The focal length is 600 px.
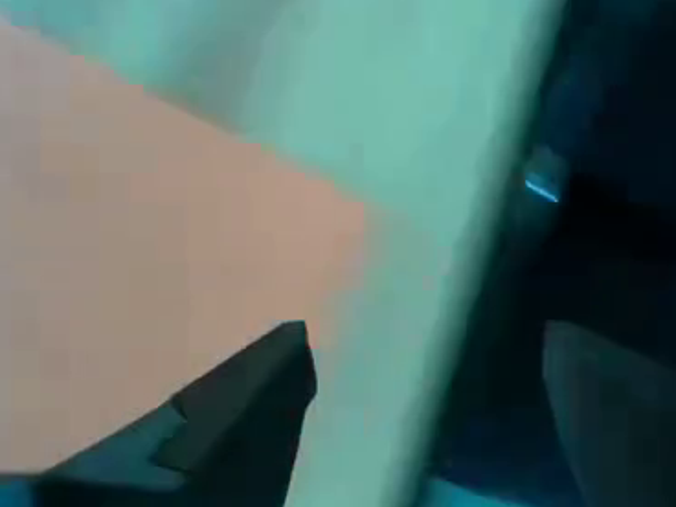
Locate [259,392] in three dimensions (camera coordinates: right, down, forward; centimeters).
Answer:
(-1.0, 1.8, 7.6)

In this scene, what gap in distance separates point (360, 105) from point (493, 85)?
57 mm

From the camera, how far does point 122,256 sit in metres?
0.168

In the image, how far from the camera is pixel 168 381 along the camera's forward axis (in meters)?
0.177

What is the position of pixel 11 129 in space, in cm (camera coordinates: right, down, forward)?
(-8.2, -3.1, 15.3)

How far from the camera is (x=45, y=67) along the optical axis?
0.508 feet

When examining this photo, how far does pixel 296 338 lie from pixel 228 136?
0.098m

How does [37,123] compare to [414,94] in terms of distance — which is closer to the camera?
[37,123]

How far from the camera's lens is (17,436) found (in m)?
0.162

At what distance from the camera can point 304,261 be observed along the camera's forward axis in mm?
192

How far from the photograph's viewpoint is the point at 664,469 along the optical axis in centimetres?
6.8

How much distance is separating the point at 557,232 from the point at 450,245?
57 millimetres

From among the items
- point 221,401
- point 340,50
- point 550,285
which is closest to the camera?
point 221,401

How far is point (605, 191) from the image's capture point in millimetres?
254

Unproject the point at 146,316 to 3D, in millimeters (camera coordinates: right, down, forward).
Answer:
(-54, 18, 173)

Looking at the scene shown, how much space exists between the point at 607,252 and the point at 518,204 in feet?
0.190

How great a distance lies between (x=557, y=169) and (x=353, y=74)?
0.329ft

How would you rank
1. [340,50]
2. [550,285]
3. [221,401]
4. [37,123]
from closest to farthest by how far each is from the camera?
[221,401]
[37,123]
[340,50]
[550,285]

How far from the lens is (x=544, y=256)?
242 millimetres

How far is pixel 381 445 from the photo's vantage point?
21.3cm

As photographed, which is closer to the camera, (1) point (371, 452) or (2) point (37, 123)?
(2) point (37, 123)

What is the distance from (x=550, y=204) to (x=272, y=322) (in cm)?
12.5

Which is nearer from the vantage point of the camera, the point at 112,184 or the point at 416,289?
the point at 112,184
